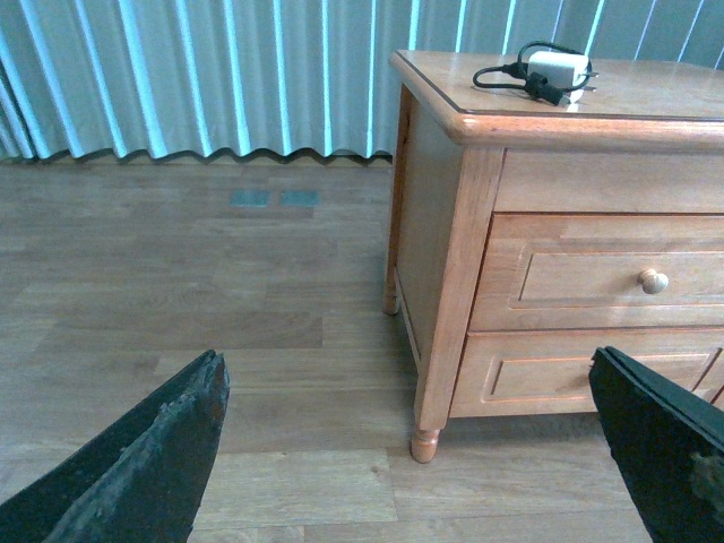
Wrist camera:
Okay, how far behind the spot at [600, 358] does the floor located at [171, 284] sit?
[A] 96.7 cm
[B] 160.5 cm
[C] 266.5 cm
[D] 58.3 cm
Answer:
A
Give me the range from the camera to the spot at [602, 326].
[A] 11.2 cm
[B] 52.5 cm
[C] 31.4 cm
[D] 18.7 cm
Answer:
B
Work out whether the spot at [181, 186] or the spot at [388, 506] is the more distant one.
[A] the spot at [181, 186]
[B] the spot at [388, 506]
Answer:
A
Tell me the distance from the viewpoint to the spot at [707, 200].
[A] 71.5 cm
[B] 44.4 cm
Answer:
B
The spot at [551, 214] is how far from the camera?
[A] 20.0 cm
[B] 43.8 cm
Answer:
B
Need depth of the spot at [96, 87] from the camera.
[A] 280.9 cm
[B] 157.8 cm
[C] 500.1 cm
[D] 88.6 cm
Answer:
B
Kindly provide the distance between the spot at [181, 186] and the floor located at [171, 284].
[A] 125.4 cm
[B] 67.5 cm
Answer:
B
